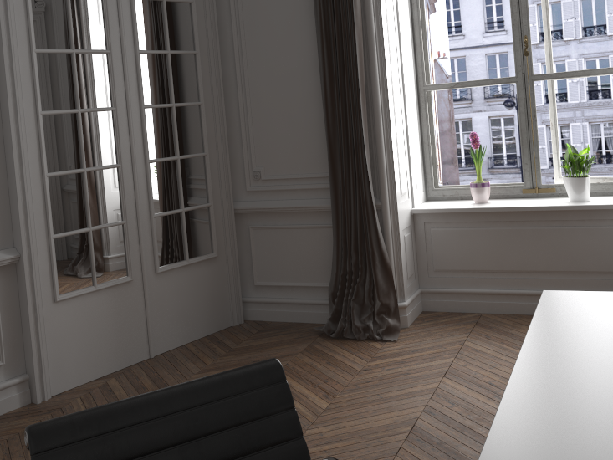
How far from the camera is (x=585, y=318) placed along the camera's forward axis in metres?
2.14

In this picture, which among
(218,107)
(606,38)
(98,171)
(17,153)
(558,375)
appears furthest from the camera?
(606,38)

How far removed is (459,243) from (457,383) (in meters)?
1.33

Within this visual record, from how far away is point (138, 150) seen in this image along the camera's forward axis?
14.4ft

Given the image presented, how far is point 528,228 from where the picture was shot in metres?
4.71

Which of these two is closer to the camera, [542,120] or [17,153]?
[17,153]

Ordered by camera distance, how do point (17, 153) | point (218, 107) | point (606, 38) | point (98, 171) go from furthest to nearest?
point (606, 38)
point (218, 107)
point (98, 171)
point (17, 153)

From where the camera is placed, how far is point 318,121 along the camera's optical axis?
15.6 feet

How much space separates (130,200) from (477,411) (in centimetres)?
224

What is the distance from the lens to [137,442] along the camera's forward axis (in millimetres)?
1283

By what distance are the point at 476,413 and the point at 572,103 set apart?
4943mm

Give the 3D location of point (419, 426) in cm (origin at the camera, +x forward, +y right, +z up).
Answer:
(333, 48, -84)

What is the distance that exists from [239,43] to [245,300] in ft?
5.77

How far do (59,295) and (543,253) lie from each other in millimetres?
2893

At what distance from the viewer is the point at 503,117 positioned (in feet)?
25.3

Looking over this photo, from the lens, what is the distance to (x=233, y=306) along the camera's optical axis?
5.05m

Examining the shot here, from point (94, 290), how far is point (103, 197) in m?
0.52

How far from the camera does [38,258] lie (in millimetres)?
3886

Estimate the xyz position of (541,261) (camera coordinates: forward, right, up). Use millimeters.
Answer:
(4720, 1463, -188)

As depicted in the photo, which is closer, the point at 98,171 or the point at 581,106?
the point at 98,171

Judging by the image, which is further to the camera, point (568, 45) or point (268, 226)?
point (568, 45)

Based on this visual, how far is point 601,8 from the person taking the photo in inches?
282

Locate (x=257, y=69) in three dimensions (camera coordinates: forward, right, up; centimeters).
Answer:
(485, -33, 107)
